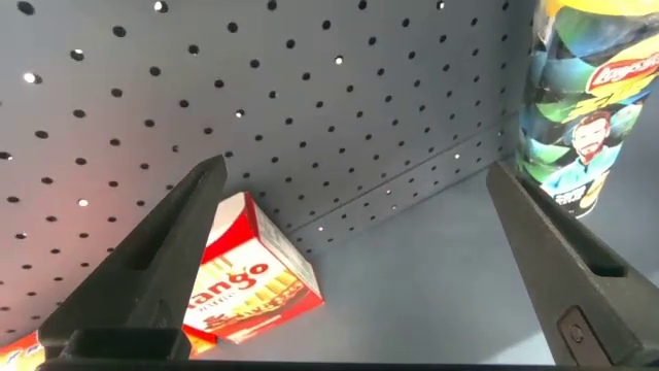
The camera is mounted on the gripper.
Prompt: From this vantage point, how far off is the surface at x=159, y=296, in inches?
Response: Around 3.1 inches.

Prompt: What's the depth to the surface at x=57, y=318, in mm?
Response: Around 67 millimetres.

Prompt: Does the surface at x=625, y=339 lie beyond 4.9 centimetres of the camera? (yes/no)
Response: Yes.

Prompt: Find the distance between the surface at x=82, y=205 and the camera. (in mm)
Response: Around 227 millimetres.

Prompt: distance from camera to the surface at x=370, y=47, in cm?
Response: Around 22.5 centimetres.

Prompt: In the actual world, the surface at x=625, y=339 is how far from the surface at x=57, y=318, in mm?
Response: Around 116 millimetres.

